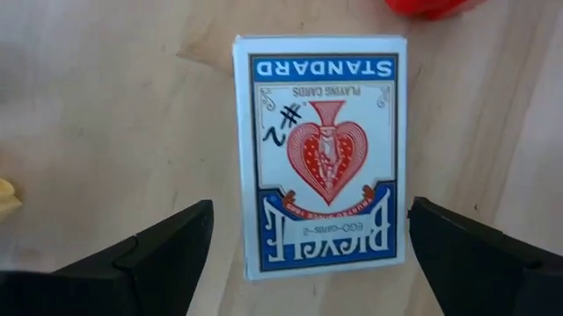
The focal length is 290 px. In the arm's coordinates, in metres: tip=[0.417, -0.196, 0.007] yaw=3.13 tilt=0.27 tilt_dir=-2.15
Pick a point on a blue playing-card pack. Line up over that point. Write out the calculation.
Blue playing-card pack: pixel (321, 150)
Where the gripper would land: (310, 209)
Gap right in the image ≈ 0.004 m
Gap up in the image ≈ 0.023 m
Image right, in the arm's axes = (cos(yaw), sin(yaw)) = (cos(3.13), sin(3.13)) = (-1.000, 0.012)
Image up, in the arm's axes = (-sin(yaw), cos(yaw)) = (-0.012, -1.000)
Move = gap right × image right + gap up × image up = 0.004 × (-1.000, 0.012) + 0.023 × (-0.012, -1.000) = (-0.004, -0.023) m
Goal = tip + move = (0.417, -0.196) + (-0.004, -0.023) = (0.413, -0.219) m
Length of the move = √((-0.004)² + (-0.023)²) = 0.023 m
Lined up to begin with (within 0.02 m)? 0.023 ≥ 0.02, so no
